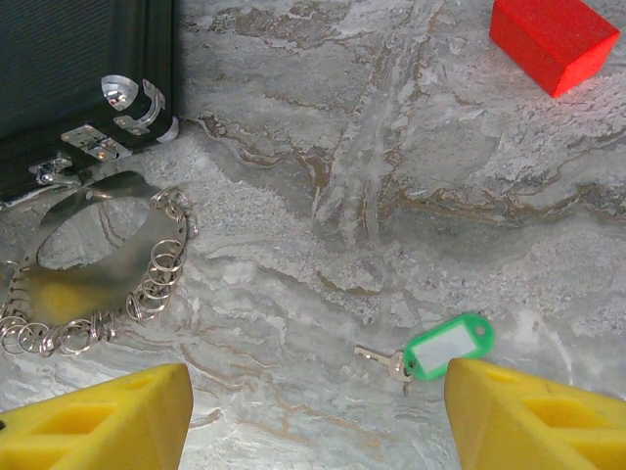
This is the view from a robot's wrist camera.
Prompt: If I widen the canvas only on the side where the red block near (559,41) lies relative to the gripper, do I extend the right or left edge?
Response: right

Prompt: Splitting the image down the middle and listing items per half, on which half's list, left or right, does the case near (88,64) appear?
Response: left

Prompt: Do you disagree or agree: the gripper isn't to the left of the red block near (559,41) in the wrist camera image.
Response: disagree

